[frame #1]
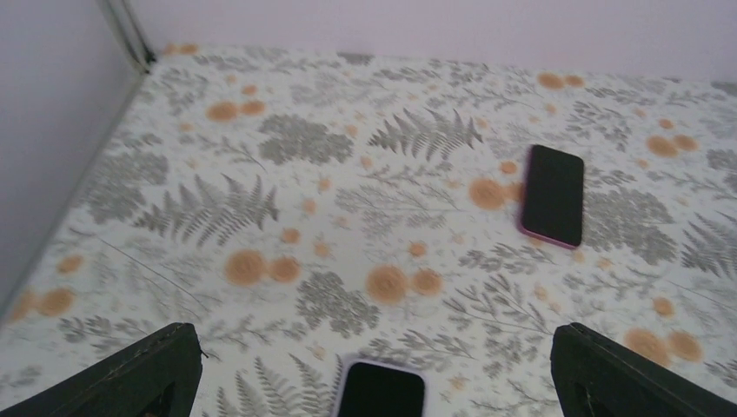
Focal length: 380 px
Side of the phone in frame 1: right.
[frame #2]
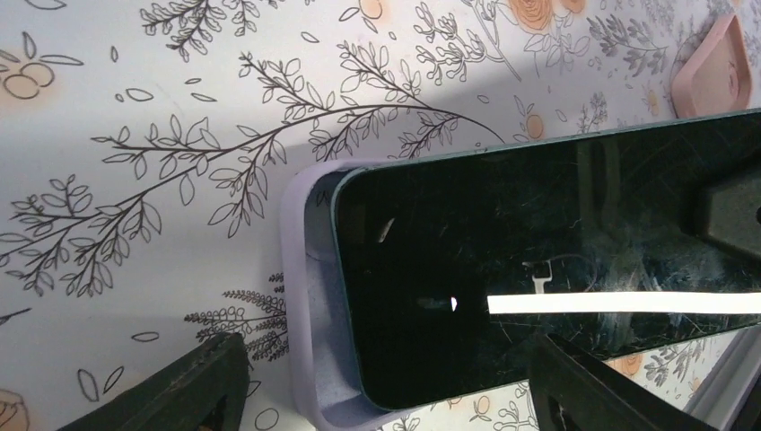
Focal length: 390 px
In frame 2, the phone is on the right.
